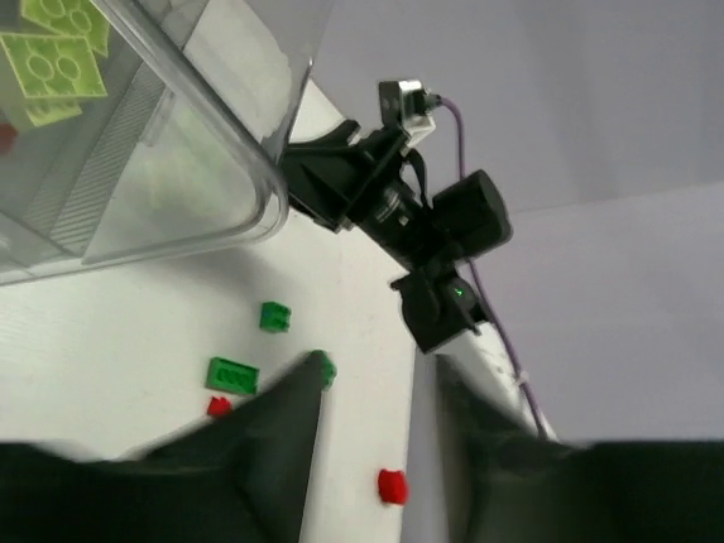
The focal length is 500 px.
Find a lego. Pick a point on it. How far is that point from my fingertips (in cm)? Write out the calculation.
Where the fingertips would meet: at (376, 363), depth ~ 14.9 cm
Lego: at (276, 315), depth ~ 60.6 cm
Forward = object depth - fingertip depth = 60.6 - 14.9 = 45.7 cm
Right of the fingertips ~ -14.0 cm
Down from the fingertips ~ -0.8 cm
Distance = sqrt(forward**2 + right**2 + down**2) = sqrt(45.7**2 + (-14.0)**2 + (-0.8)**2) = 47.8 cm
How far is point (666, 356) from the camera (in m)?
0.812
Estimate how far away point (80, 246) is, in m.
0.263
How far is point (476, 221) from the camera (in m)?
0.455
